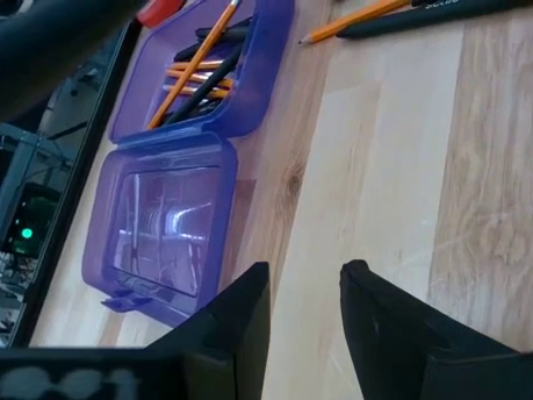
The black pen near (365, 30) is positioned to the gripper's right.
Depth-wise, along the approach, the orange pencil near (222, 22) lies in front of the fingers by twenty-six centimetres.
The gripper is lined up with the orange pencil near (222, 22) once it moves five centimetres to the left and ten centimetres up.
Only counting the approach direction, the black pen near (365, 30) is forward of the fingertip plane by seventeen centimetres.
